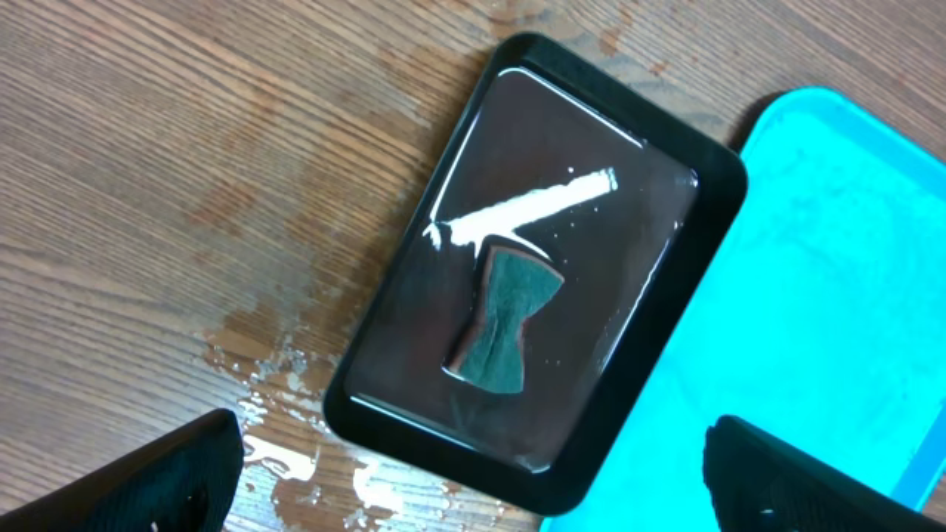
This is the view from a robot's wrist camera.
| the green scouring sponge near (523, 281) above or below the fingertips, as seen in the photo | Above. |
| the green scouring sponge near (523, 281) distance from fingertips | 21.7 centimetres. |
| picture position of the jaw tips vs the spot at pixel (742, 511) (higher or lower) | Higher. |
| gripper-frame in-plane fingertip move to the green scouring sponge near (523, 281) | Right by 3.2 centimetres, down by 7.2 centimetres. |
